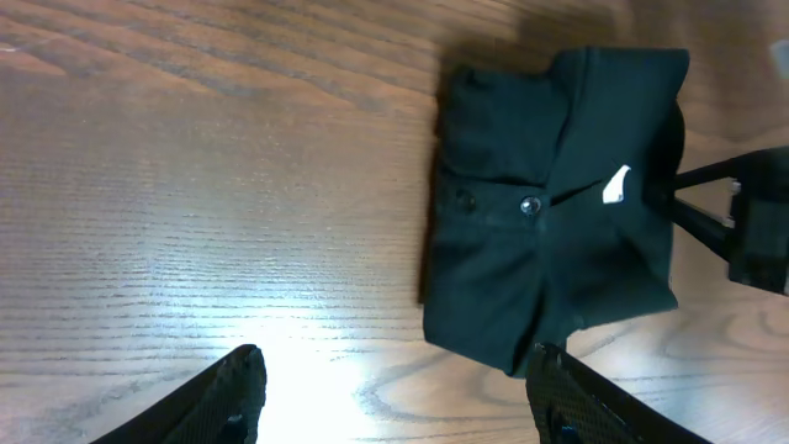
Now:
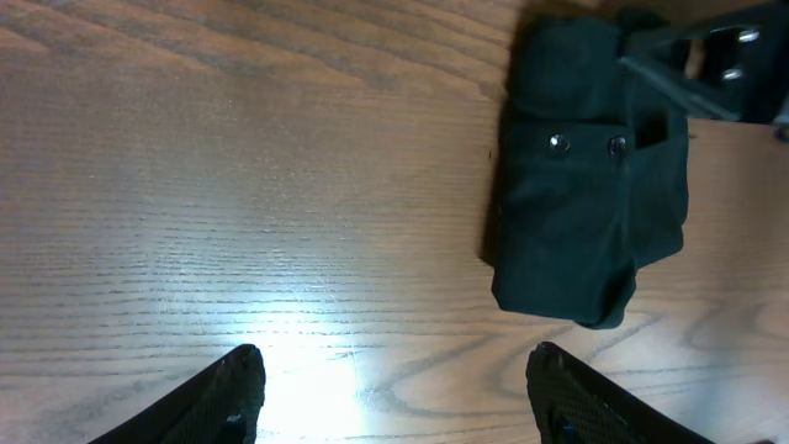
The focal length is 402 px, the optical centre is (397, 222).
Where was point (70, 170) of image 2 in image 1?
[80, 182]
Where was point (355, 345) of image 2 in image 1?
[342, 350]
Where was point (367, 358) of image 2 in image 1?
[354, 362]
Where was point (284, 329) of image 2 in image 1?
[275, 334]
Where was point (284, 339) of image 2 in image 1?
[275, 343]
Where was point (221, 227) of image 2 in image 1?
[218, 236]
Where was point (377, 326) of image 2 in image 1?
[364, 332]
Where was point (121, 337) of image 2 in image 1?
[121, 339]
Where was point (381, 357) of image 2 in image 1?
[367, 361]
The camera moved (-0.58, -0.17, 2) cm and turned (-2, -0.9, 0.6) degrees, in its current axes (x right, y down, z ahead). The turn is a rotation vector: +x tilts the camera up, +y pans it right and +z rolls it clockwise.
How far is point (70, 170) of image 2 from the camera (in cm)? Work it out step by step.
In image 1: (80, 182)
Lens distortion: small
Without the rotation = (80, 182) rotated by (2, 0.9, -0.6) degrees = (88, 172)
Shift in x = 88 − 70 = 18 px
Pixels from centre = 88 − 397 = -309 px
Depth = (focal length × move right − pixels from centre × move ahead) / shift = (402 × (-0.58) − (-309) × 2) / 18 = (-233.16 − (-618)) / 18 = 384.84 / 18 = 21.4 cm
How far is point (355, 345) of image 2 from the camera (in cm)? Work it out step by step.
In image 1: (342, 350)
Lens distortion: small
Without the rotation = (342, 350) rotated by (2, 0.9, -0.6) degrees = (350, 335)
Shift in y = 335 − 345 = -10 px
Pixels from centre = 335 − 222 = 113 px
Depth = (focal length × move down − pixels from centre × move ahead) / shift = (402 × (-0.17) − 113 × 2) / (-10) = (-68.34 − 226) / (-10) = -294.34 / (-10) = 29.4 cm
